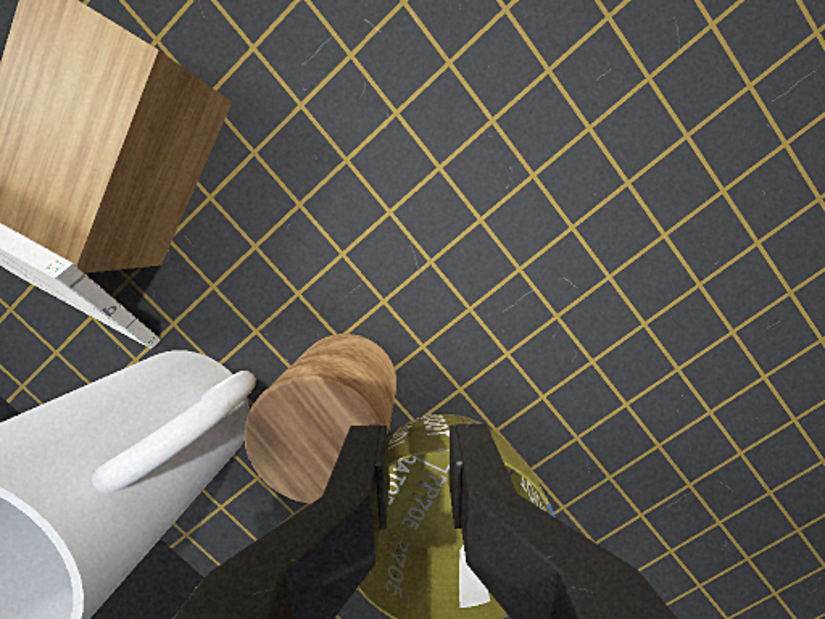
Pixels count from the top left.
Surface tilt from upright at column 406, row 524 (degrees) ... 90 deg
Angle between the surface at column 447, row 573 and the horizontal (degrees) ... 78 deg
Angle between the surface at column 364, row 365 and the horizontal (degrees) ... 90 deg
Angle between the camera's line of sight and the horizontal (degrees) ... 78 deg
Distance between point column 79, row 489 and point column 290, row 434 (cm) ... 6 centimetres
